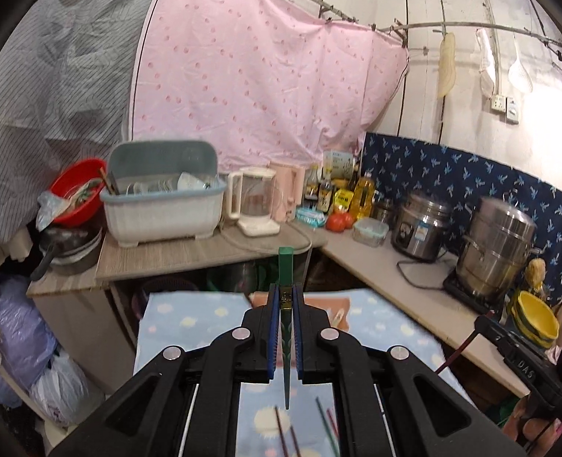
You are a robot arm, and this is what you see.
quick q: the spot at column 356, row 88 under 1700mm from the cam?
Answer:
Yes
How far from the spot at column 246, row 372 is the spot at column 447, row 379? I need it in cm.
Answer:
57.9
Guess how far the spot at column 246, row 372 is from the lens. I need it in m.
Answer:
0.062
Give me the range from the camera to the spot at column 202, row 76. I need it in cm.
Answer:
69.1
